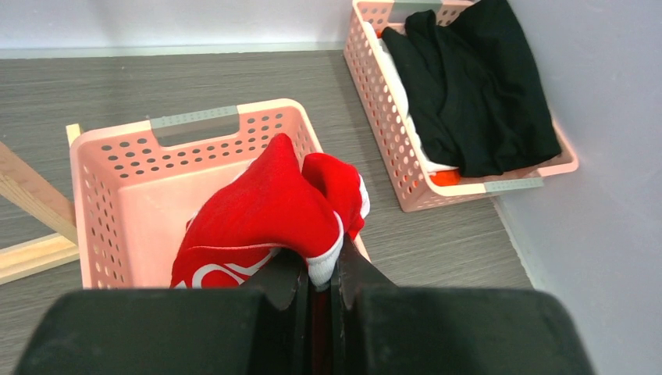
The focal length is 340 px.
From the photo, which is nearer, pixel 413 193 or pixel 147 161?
pixel 147 161

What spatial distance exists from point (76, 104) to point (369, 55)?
0.356 meters

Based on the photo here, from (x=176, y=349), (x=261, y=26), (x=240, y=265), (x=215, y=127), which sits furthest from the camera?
(x=261, y=26)

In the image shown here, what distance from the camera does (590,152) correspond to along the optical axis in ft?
1.250

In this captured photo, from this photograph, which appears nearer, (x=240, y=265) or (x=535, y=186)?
(x=240, y=265)

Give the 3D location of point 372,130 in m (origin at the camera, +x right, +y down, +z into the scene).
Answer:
(0.062, -0.084, 0.459)

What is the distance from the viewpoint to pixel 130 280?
31.6 centimetres

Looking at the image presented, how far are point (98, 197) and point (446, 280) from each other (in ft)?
1.196

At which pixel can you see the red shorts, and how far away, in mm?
[266,212], 103 mm

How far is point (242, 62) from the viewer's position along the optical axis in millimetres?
469

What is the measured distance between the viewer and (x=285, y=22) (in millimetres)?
487

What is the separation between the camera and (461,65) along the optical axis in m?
0.457

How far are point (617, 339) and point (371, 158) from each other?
0.347 meters

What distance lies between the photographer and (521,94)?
1.347ft

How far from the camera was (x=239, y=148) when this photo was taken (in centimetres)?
37.3

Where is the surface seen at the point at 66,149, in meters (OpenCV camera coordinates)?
(-0.284, -0.046, 0.365)

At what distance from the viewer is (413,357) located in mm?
30

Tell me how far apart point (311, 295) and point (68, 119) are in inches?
17.20
